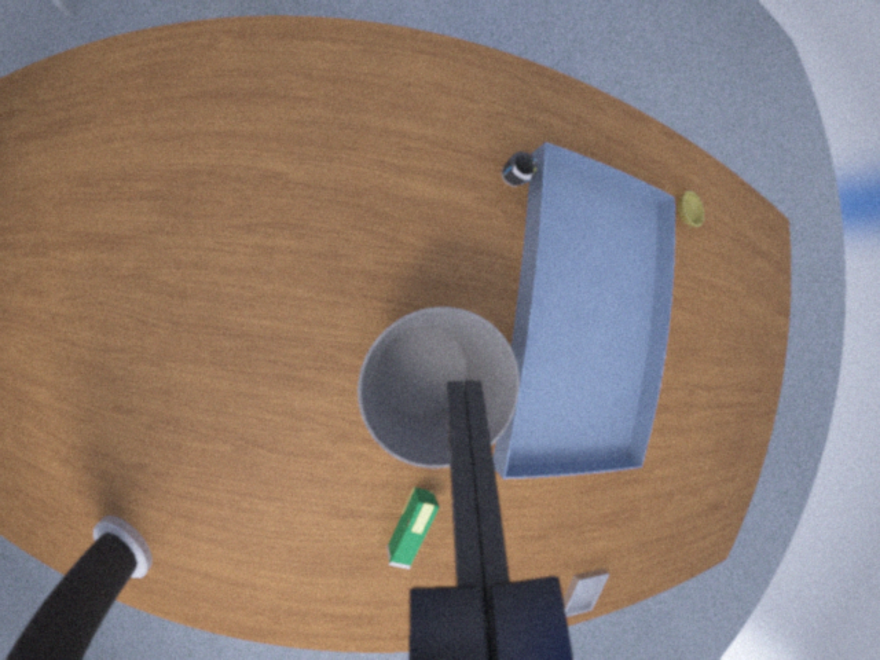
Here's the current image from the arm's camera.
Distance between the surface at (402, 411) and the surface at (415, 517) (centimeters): 11.0
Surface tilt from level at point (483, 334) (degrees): 79
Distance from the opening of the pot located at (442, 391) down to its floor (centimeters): 8.4
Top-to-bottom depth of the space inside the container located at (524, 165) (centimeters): 2.7
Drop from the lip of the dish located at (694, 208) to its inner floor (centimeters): 1.5
